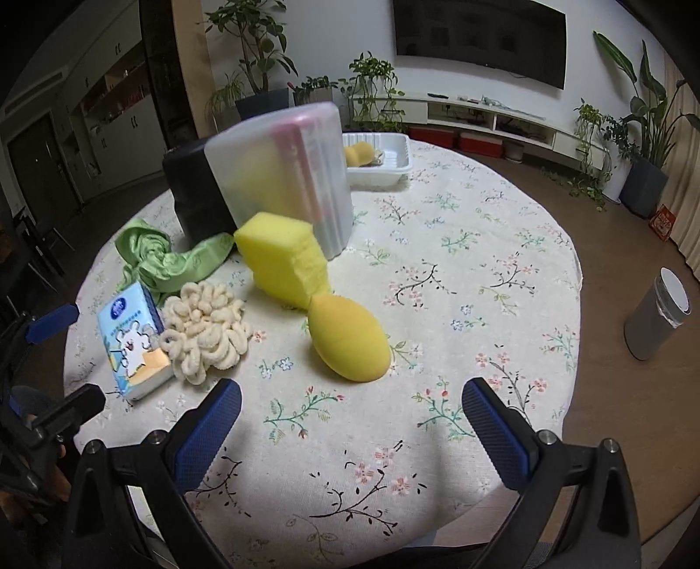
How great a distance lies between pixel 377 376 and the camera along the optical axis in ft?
0.51

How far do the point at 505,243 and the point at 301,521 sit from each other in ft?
0.93

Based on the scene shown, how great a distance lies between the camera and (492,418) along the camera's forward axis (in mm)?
79

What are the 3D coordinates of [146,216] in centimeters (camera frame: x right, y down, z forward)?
(-37.5, -16.2, 36.7)

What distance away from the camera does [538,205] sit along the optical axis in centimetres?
28.7

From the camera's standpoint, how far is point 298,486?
11.8 centimetres

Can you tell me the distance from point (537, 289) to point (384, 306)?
138 millimetres

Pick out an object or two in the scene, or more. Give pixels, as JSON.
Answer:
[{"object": "white tray", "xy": [400, 164]}]

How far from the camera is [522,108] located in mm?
1345

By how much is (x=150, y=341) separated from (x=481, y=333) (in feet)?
0.76

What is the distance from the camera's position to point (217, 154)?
16.7 centimetres

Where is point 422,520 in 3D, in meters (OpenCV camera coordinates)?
(0.037, 0.111, 0.101)

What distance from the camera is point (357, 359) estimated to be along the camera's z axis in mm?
144

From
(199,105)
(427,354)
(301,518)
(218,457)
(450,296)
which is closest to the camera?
(301,518)

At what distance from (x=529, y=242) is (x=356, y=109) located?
69.57 inches

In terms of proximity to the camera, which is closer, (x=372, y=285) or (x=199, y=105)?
(x=372, y=285)

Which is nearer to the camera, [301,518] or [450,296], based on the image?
[301,518]

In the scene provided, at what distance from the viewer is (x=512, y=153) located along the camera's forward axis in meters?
1.54
